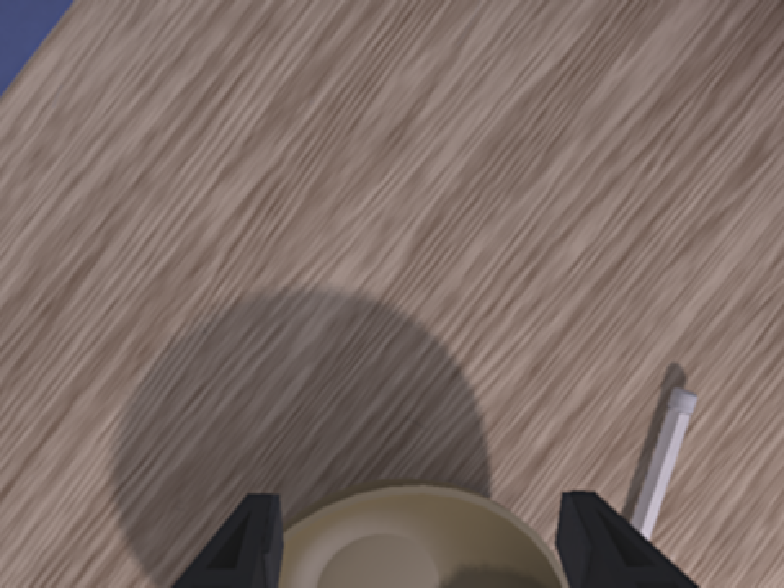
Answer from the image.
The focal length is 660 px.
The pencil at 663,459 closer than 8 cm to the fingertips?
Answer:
No.
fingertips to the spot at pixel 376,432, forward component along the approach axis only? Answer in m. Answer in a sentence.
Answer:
The remaining forward travel before the fingers are even with the spot at pixel 376,432 is 0.125 m.
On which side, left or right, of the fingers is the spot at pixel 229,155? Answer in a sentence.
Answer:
To center on the spot at pixel 229,155, the arm must translate left.
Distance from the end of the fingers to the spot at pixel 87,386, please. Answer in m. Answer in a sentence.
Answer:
The gap from the gripper tips to the spot at pixel 87,386 is around 0.169 m.
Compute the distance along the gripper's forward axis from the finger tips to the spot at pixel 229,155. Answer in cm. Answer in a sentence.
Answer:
The approach-axis offset between the TCP and the spot at pixel 229,155 is 14.7 cm.
